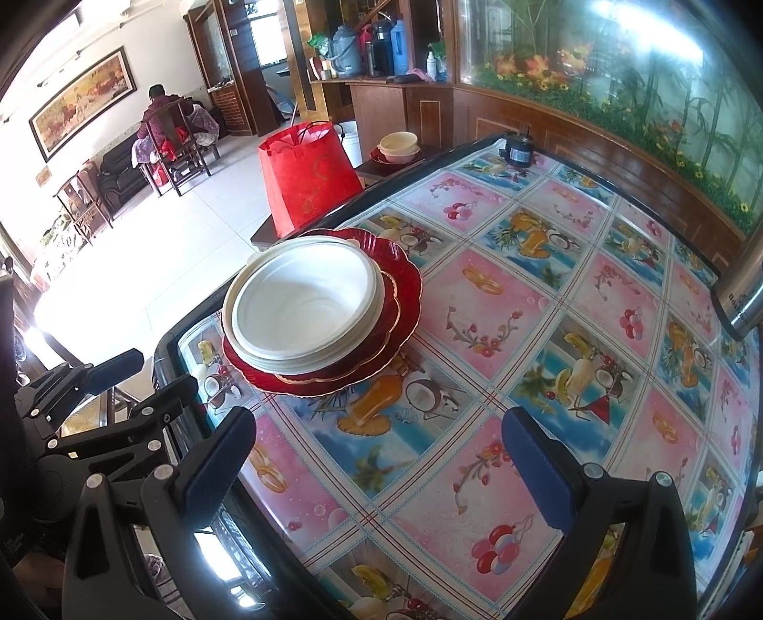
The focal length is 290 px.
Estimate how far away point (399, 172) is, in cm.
48.3
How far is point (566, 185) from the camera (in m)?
0.432
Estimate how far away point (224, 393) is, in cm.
26.6
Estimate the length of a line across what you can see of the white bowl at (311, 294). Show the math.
Actual size ≈ 12.9 cm
Edges: (235, 334), (373, 265)
Size in the image = √((373 − 235)² + (334 − 265)²) = 154 px
